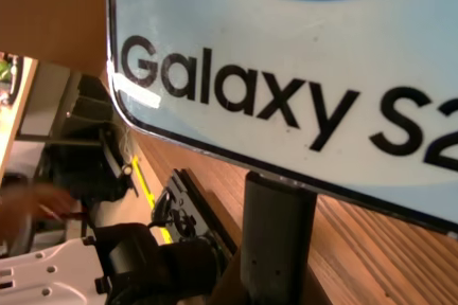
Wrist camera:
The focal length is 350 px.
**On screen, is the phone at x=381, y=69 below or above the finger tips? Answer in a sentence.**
In the shot, the phone at x=381, y=69 is above the finger tips.

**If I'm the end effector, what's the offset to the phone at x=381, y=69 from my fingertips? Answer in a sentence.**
The phone at x=381, y=69 is 0.6 inches to the right, 2.4 inches up and 1.2 inches back.

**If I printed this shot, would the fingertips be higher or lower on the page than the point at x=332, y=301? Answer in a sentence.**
The fingertips are higher in the shot.

